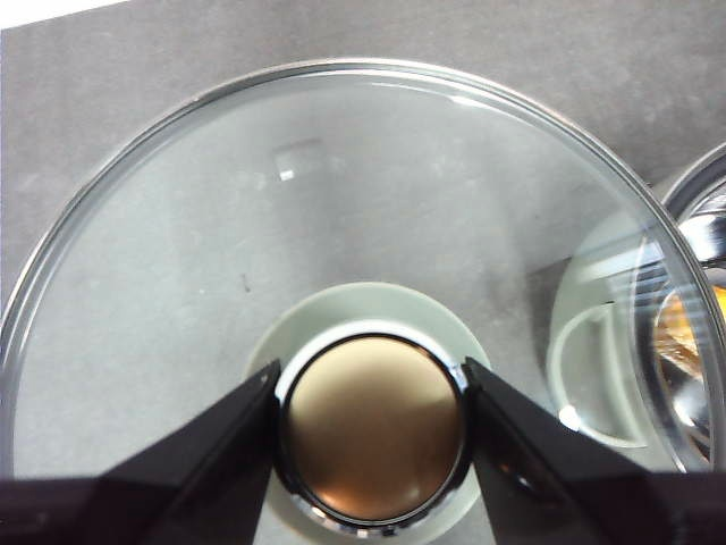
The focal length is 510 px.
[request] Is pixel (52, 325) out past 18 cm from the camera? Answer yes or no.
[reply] Yes.
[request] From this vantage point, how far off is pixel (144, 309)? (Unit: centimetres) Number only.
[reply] 41.3
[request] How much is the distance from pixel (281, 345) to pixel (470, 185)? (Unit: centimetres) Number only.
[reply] 33.5
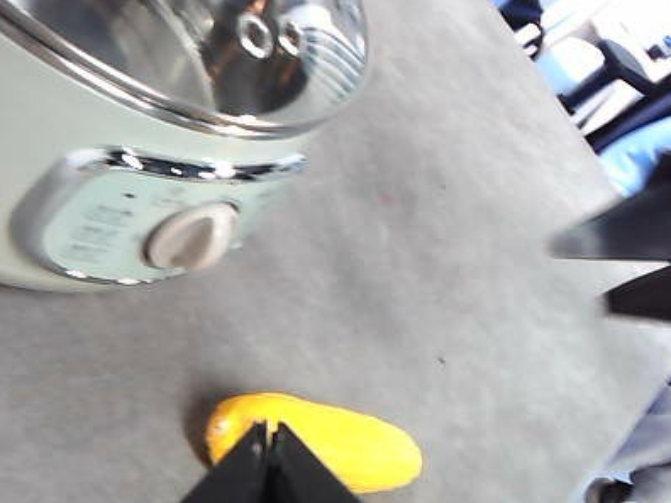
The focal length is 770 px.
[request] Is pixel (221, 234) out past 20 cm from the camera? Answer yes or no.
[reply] Yes.
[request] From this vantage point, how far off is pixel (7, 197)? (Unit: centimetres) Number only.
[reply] 26.8
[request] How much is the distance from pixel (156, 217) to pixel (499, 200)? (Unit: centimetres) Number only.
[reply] 48.7
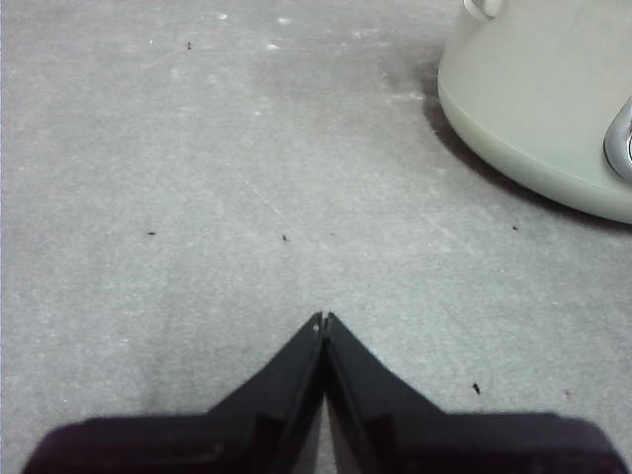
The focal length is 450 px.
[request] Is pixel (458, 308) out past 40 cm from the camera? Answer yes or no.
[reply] No.
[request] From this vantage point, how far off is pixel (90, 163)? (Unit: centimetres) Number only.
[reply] 28.1
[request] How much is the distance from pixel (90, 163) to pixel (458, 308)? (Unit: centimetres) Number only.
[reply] 23.6
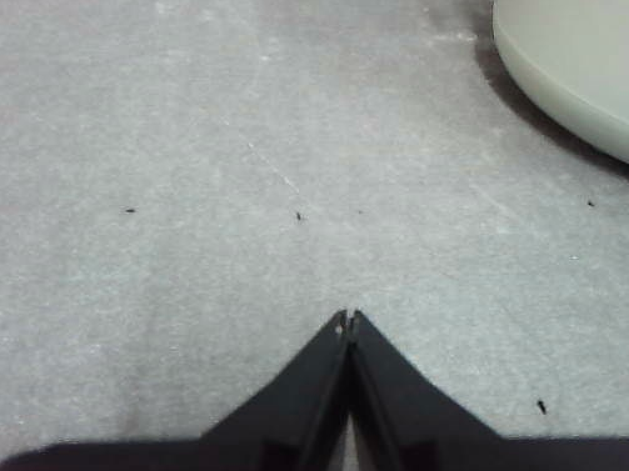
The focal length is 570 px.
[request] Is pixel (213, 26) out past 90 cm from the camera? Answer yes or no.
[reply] No.
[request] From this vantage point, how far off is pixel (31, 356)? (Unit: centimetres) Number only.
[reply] 20.1
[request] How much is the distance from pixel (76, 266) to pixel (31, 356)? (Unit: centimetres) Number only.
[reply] 4.0
